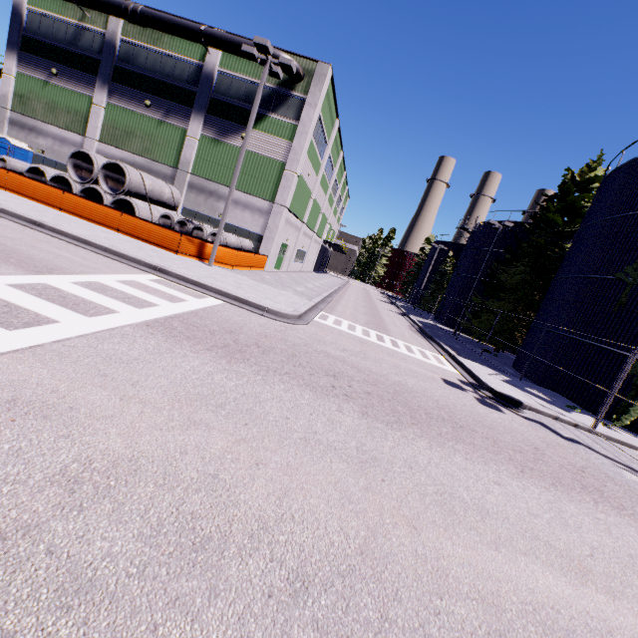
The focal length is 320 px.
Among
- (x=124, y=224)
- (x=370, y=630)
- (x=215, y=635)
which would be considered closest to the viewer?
(x=215, y=635)

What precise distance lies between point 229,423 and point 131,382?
1.53m

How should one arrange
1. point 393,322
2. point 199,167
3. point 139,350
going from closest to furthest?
point 139,350 < point 393,322 < point 199,167

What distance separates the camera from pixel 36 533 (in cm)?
229

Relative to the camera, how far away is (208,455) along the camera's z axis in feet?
12.0

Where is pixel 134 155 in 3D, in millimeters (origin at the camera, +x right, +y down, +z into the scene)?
(-14501, -12860, 25016)

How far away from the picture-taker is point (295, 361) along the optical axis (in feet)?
25.3

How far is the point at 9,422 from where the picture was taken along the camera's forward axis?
10.3 feet

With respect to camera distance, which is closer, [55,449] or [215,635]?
[215,635]

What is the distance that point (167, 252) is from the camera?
1570 centimetres

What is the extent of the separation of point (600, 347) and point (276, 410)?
1615 cm

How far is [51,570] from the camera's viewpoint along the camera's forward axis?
6.94 ft

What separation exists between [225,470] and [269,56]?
17.2 metres

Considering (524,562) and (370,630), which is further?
(524,562)

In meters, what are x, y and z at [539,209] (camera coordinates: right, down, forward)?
(18.12, -8.96, 26.17)

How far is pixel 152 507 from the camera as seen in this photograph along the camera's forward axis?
2.79 meters

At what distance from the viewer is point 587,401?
14172 millimetres

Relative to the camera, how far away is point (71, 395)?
382 cm

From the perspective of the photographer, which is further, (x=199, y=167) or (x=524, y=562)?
(x=199, y=167)

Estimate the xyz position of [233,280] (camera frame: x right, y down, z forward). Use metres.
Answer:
(-3.86, -1.74, 14.45)

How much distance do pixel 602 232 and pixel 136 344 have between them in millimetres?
21161

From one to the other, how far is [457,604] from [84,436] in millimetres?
3960

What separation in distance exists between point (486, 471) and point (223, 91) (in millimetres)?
28394
